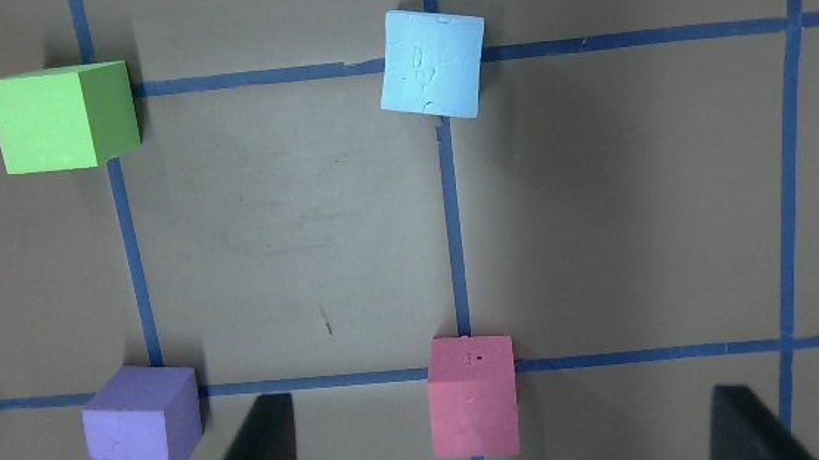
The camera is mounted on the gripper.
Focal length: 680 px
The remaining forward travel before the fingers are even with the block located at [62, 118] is 26.5 cm.
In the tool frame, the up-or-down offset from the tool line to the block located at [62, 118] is 5.3 cm up.
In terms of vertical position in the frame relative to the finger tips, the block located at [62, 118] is further up.
